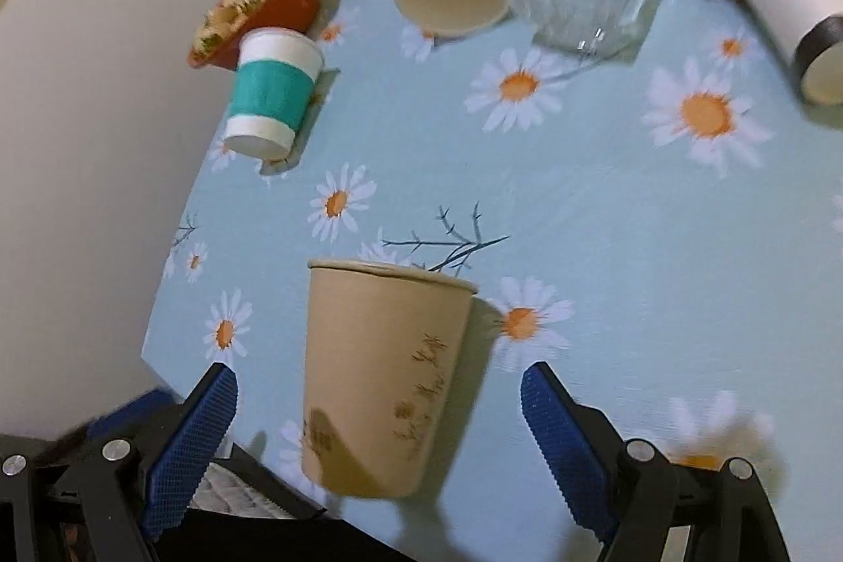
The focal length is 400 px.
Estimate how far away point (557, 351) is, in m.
0.149
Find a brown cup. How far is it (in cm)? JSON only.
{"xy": [386, 329], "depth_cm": 13.4}
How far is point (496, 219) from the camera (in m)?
0.185
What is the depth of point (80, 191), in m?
0.518
